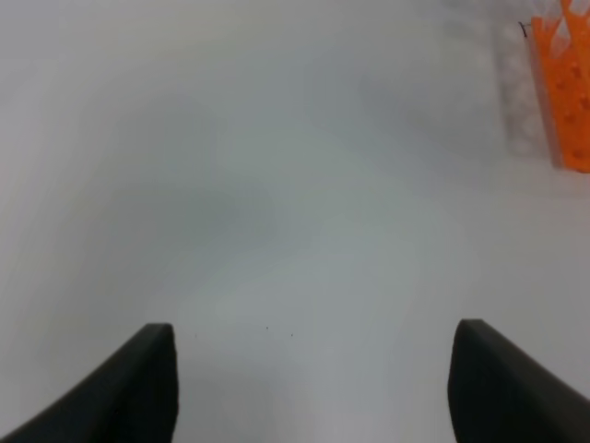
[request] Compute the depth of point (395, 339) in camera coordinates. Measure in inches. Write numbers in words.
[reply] thirteen inches
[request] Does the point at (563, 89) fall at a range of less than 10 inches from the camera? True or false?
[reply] false
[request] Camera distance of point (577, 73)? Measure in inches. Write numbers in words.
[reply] fifteen inches
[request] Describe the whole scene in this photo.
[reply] A mostly bare, pale grey surface fills the view, with soft shadows across it. An orange object with small holes is partly visible in the top right corner, with some clear or whitish material at its top. Two dark gripper fingers reach in from the bottom corners.
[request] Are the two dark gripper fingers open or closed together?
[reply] Open, spread apart
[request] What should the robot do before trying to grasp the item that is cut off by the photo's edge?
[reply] Move toward the upper right to bring the whole item into view, then choose a grip.
